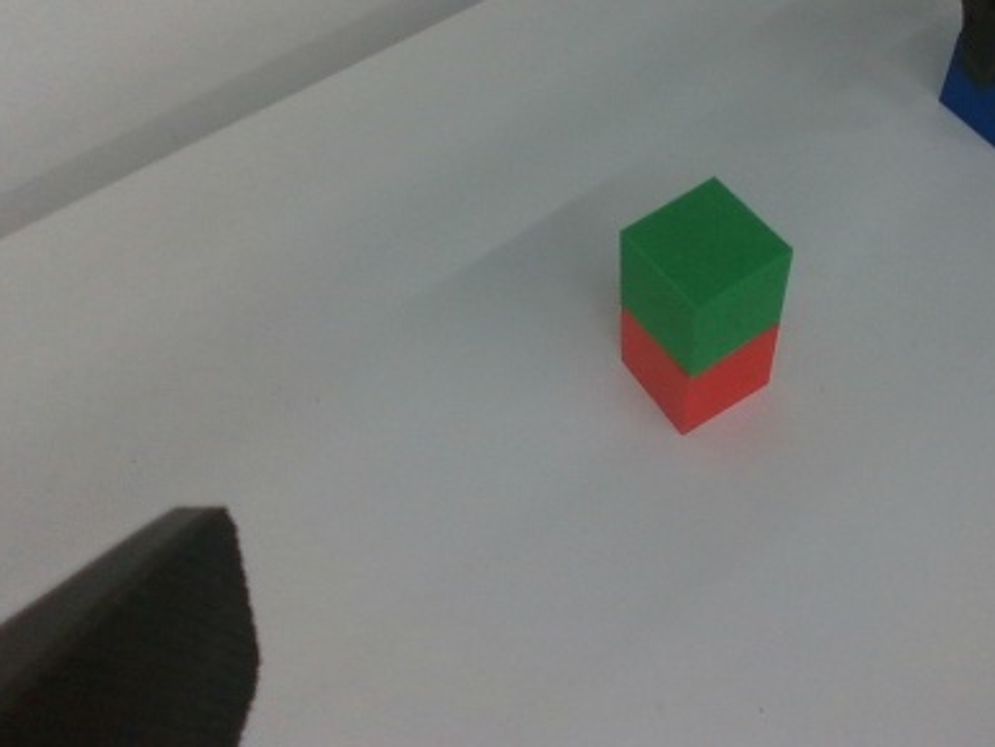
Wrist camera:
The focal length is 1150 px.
### Along the gripper's pointing direction, how far is the fingertip plane from the green cube at (704,257)? Report lengths in centimeters. Digits only.
32.2

### Compared with the jaws, is the green cube at (704,257) on the left or the right?
right

